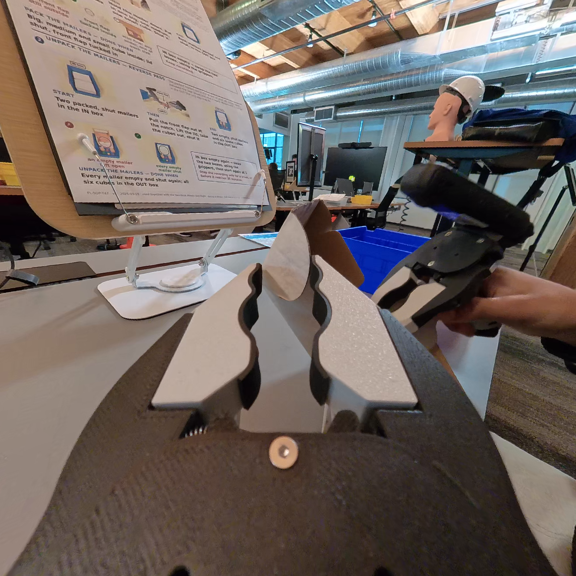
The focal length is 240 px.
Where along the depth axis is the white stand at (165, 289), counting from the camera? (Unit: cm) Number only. 41.4
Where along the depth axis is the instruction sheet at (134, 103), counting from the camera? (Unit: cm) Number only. 29.7
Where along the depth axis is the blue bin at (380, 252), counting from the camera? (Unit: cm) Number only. 44.9
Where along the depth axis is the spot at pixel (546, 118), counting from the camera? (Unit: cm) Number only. 119.6
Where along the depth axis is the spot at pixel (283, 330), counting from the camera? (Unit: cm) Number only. 34.9
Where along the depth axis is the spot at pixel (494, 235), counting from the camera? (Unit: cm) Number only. 21.4
